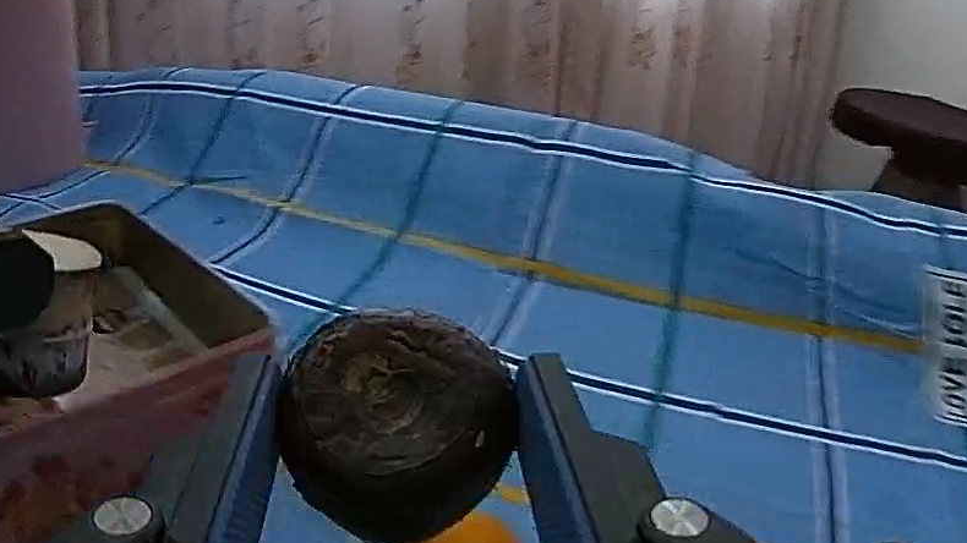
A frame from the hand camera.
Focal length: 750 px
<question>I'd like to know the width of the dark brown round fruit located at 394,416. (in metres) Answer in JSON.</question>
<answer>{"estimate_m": 0.037}</answer>
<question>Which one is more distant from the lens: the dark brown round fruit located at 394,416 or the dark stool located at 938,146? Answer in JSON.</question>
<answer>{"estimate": "dark stool"}</answer>
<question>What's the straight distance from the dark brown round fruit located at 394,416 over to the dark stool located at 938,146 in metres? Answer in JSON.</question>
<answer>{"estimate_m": 1.994}</answer>
